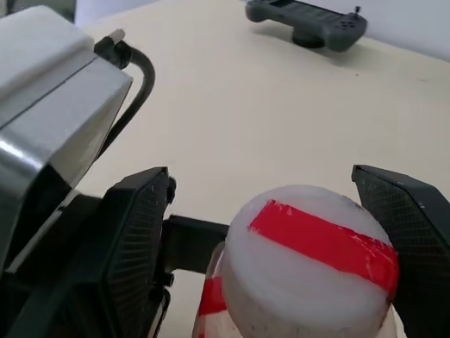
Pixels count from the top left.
How long is the red label strip at (348,251) in actual size? Give it in mm. No need to be exact. 30
How far does the white cap at (291,301) lie from the point of view of this shot? Give it in mm. No need to be exact. 65
How far does the camera sit from the red label strip at (348,251)? Give it in mm. No need to be exact. 68
